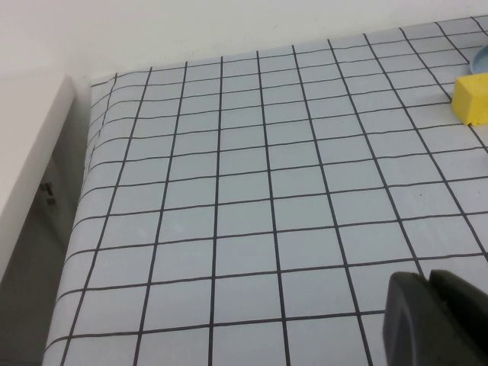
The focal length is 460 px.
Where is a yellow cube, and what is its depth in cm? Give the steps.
Location: (470, 101)
Endpoints: (469, 75), (469, 123)
Span in pixels = 123 − 75 = 48 px
Actual span ≈ 4.6 cm
Distance from the camera = focal length × actual span / span in pixels = 460 × 4.6 / 48 = 44.1 cm
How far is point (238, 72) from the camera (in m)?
0.591
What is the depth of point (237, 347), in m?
0.292
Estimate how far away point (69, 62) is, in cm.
62.3
